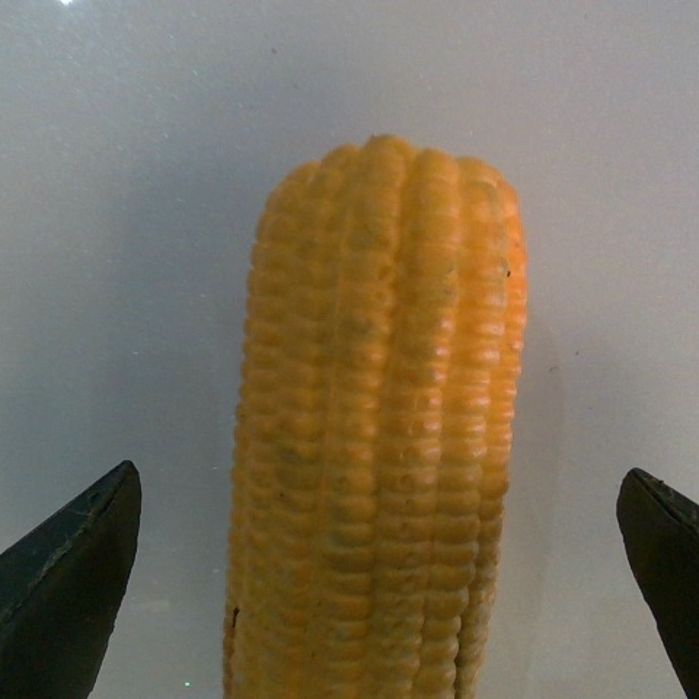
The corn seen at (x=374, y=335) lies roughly 2.9 centimeters from the fingertips.
